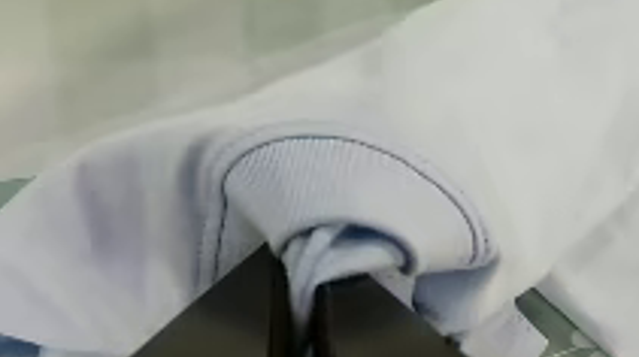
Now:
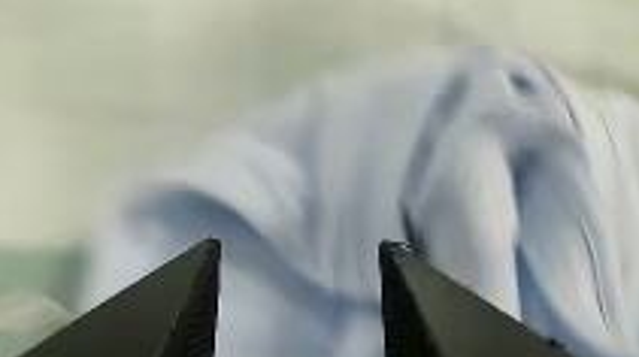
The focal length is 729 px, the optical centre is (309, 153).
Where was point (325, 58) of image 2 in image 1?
out of view
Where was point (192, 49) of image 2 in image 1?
out of view
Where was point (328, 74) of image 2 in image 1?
[114, 1]
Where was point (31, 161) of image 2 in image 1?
out of view
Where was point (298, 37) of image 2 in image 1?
out of view
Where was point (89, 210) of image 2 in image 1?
out of view
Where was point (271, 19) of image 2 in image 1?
out of view
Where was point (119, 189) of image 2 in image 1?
out of view
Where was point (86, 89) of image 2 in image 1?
out of view
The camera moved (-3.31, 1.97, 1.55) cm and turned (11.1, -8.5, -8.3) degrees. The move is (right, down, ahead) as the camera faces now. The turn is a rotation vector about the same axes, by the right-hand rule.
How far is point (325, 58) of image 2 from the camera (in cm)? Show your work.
Same point in image 1: out of view, so can't triangulate
Depth by eye: about 27.0 cm
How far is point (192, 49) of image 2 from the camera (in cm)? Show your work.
Same point in image 1: out of view, so can't triangulate
Depth by eye: about 24.9 cm
